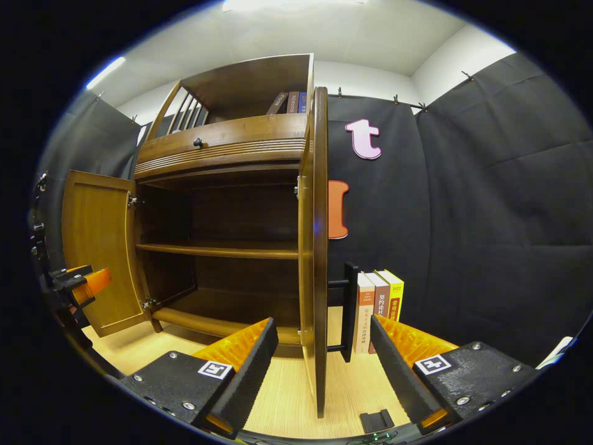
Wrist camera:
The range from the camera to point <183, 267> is 32.3 in.
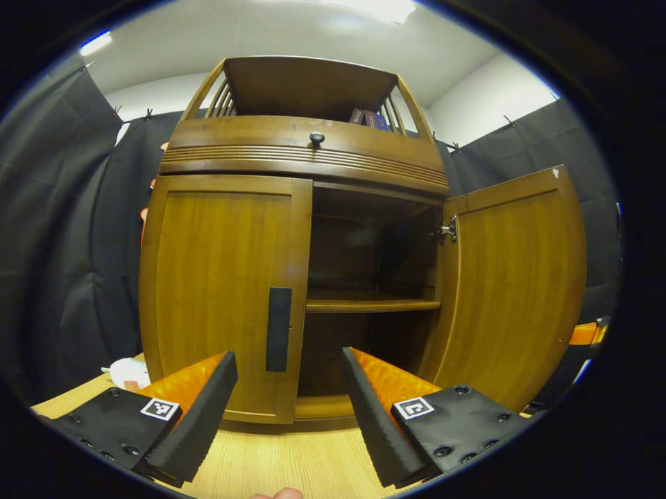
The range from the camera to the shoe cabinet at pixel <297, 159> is 13.7 in.
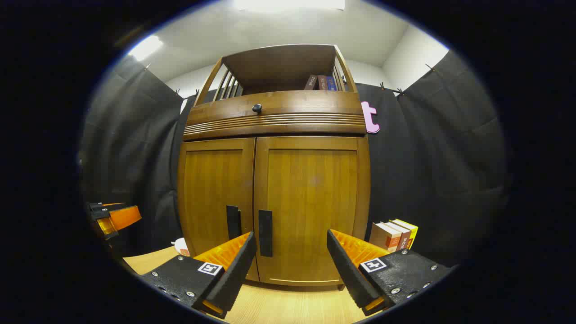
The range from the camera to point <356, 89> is 14.5 in.
